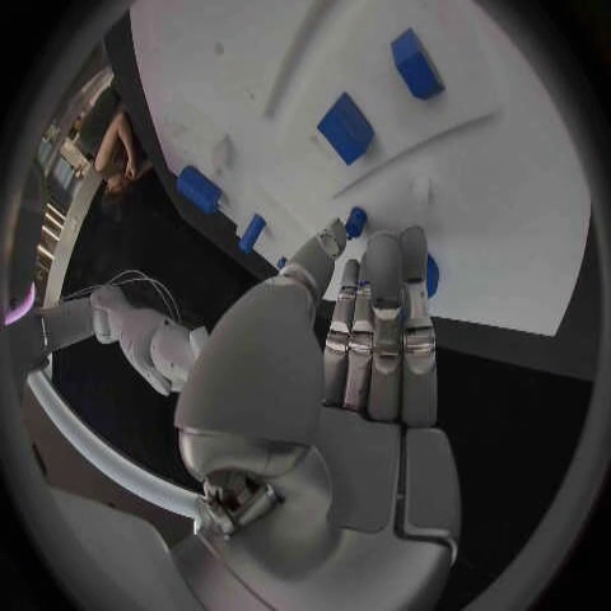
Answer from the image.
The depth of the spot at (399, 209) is 99 mm.
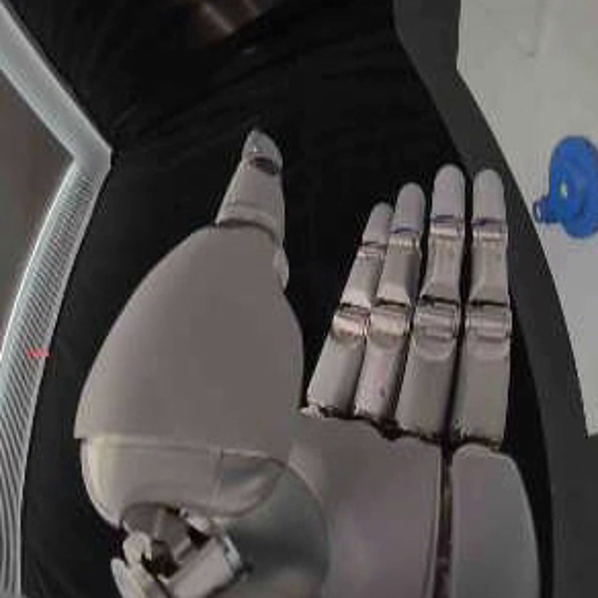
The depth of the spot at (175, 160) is 1182 mm.
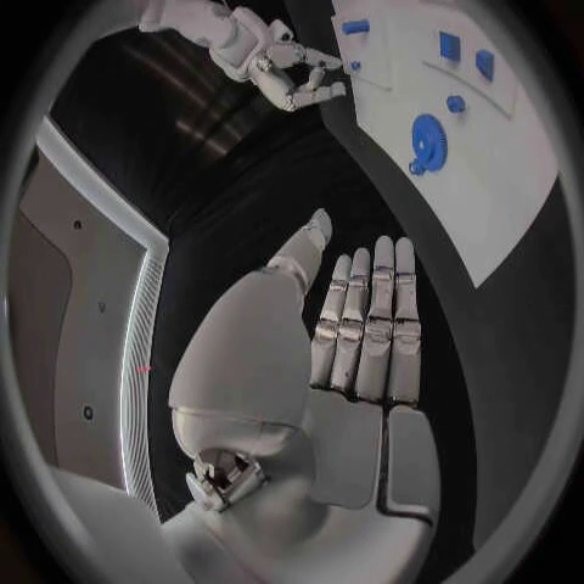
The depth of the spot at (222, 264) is 1015 mm.
